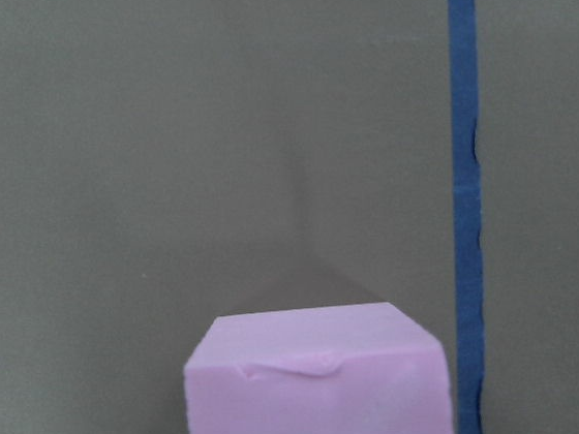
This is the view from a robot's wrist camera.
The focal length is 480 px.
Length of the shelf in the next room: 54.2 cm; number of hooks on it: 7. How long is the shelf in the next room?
The shelf in the next room is 54.2 cm long.
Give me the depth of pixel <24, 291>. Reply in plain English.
Somewhere near 17.5 cm.
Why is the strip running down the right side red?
It isn't red; it's blue.
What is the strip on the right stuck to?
It is on the plain grey surface.
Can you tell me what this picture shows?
A pale pinkish block sits at the bottom of a grey surface, with a blue strip running down the right side.
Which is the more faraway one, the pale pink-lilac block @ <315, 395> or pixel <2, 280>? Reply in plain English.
Looks like pixel <2, 280>.
